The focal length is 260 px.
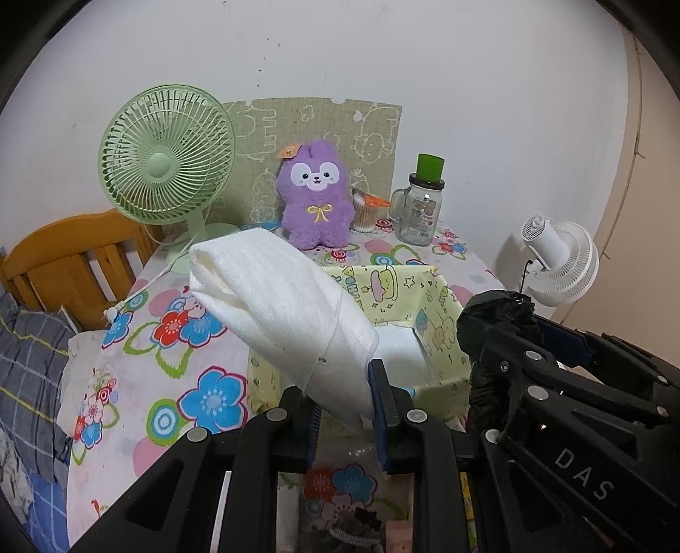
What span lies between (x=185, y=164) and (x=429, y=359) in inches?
16.01

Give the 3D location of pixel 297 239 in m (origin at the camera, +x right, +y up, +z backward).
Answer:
(-0.084, 0.107, -0.472)

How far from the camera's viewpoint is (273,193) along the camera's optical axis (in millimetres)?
539

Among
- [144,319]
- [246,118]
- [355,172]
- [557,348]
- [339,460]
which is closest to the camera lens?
[557,348]

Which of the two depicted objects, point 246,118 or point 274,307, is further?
point 246,118

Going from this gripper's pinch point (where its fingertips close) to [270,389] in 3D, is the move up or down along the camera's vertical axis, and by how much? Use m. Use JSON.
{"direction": "down", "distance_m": 0.033}

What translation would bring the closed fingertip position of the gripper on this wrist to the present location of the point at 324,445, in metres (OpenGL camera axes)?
(-0.015, -0.092, -0.068)

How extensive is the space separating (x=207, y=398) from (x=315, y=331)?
24.1 centimetres

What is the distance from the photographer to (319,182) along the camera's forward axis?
448mm

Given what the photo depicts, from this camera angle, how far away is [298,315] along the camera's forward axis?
8.3cm

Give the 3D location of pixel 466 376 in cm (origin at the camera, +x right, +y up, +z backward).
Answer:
(9.6, -6.2, -18.2)

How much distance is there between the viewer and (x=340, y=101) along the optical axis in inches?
16.91

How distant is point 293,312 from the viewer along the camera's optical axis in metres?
0.082

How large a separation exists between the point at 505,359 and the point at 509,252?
2.949 feet

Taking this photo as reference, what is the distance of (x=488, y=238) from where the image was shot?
2.407 feet

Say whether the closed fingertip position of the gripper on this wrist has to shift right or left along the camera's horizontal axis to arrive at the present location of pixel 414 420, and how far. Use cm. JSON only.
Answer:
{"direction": "right", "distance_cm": 2.2}

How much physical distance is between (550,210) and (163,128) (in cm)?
110.7

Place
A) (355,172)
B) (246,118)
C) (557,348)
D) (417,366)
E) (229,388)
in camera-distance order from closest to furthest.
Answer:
(557,348) → (229,388) → (417,366) → (246,118) → (355,172)

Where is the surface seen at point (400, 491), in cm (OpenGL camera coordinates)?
(5.3, -18.1, -19.1)

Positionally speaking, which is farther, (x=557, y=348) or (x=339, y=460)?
(x=339, y=460)

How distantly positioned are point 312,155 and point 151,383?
478 mm

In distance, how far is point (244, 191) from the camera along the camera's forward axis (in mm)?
519

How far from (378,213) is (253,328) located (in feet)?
1.681

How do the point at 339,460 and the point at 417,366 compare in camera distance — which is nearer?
the point at 339,460

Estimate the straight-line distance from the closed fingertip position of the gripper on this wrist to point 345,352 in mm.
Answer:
38

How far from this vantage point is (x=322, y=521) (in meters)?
0.167

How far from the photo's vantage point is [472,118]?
478mm
